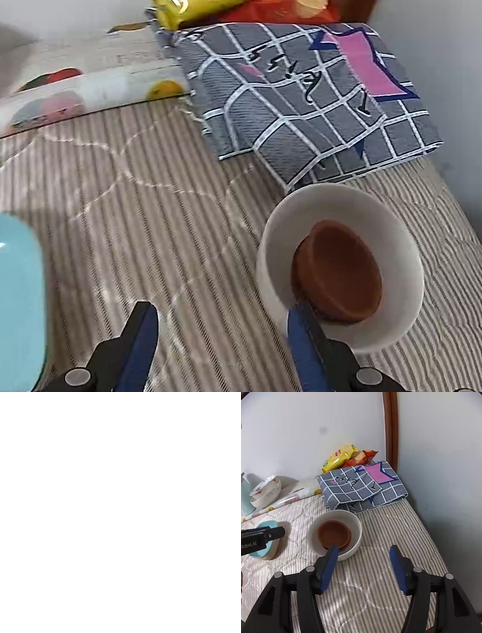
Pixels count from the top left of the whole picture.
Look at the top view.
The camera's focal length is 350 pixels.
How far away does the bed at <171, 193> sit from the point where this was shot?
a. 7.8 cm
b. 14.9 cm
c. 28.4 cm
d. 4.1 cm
c
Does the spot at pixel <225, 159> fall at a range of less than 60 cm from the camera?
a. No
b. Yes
b
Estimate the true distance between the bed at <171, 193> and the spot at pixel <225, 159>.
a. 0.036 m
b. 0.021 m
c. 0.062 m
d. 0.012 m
c
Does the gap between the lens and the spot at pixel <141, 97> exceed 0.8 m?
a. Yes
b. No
b
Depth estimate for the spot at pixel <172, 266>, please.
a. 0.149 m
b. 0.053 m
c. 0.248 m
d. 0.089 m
c
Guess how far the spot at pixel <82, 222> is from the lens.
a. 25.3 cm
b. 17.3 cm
a
